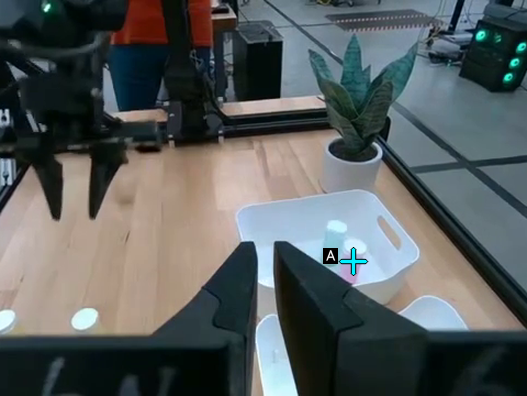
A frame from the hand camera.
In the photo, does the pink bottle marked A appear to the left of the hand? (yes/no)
No
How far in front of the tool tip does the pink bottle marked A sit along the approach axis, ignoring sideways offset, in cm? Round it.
Approx. 28 centimetres
